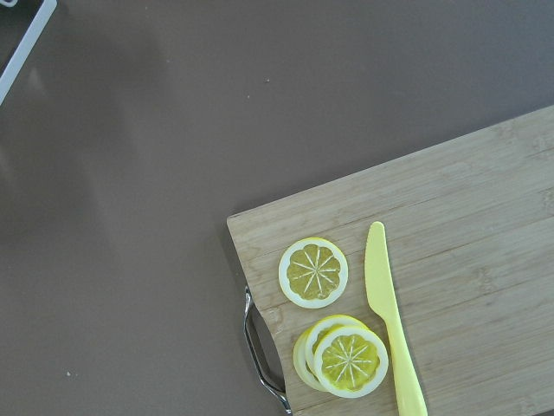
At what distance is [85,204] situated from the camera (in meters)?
0.368

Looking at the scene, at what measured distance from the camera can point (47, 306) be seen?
36.9 centimetres

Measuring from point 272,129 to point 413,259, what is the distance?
0.545 ft

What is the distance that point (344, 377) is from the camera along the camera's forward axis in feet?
1.069

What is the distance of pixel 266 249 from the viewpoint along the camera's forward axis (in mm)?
346

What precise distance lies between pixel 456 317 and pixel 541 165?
146 millimetres

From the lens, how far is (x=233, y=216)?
34.9 centimetres

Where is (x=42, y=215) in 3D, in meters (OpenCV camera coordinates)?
(-0.216, 0.005, 0.370)

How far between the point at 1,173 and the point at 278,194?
0.258m

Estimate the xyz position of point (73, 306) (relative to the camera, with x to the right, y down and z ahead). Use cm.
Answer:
(-18.7, 8.8, 36.8)

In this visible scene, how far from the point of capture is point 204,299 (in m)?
0.362

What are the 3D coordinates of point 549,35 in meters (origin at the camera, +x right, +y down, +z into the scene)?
(0.236, -0.151, 0.346)

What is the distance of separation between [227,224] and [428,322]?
19.2 centimetres

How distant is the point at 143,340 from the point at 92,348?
0.048m

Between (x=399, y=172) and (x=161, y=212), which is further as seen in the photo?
(x=161, y=212)

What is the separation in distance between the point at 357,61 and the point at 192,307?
263 mm

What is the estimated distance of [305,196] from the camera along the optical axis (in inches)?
13.58

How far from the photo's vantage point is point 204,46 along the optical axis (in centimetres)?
36.3

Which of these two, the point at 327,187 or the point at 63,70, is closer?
the point at 327,187

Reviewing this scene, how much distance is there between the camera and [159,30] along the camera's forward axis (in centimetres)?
36.5

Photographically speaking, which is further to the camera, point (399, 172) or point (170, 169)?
point (170, 169)
